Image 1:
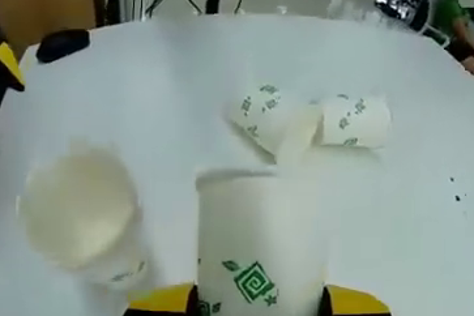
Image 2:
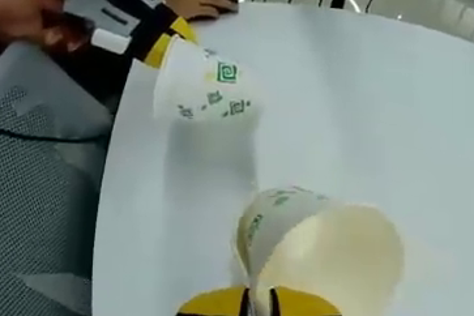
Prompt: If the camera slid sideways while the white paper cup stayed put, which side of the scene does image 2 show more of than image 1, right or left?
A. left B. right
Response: B

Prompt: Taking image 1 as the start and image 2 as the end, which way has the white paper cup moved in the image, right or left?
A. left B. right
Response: A

